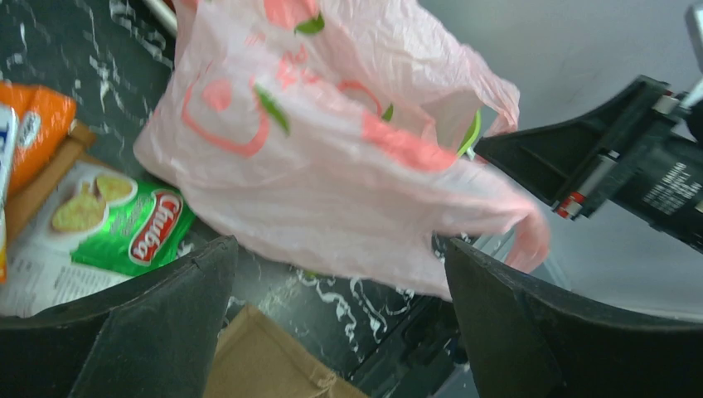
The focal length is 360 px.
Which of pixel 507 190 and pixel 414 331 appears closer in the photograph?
pixel 507 190

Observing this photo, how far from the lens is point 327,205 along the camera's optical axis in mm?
293

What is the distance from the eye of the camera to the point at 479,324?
0.367 ft

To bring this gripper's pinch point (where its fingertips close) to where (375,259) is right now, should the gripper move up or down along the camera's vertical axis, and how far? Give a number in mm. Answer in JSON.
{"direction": "down", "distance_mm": 31}

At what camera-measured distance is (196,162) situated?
0.976ft

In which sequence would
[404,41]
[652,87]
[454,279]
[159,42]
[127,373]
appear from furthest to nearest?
[159,42], [404,41], [652,87], [454,279], [127,373]

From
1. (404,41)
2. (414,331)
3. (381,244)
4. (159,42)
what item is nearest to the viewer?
(381,244)

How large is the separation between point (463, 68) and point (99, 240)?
14.12 inches

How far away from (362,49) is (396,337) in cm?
42.2

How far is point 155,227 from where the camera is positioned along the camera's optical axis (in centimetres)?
33.4

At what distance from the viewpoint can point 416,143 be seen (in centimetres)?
24.8

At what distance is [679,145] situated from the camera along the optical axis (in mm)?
219

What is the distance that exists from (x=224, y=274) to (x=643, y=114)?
10.20 inches

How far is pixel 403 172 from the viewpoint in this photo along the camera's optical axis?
9.80 inches

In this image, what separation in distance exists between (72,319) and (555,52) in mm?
634

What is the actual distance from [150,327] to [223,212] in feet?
0.788

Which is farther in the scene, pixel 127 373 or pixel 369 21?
pixel 369 21

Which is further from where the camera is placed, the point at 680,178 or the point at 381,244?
the point at 381,244

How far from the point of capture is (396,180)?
9.98 inches

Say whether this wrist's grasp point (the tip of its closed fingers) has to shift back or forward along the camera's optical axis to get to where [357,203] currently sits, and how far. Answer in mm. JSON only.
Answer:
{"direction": "forward", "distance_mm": 133}

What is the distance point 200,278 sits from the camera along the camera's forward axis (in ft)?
0.368

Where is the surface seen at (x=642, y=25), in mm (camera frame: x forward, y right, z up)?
(442, 371, 221)

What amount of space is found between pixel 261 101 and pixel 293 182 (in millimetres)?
66

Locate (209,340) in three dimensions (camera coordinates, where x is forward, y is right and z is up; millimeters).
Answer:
(121, -46, -47)

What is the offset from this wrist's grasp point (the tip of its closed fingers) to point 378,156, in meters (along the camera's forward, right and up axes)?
(0.103, 0.026, 0.050)

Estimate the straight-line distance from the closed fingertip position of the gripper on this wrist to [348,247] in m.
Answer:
0.160

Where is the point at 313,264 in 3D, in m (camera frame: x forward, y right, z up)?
(0.322, -0.028, -0.055)
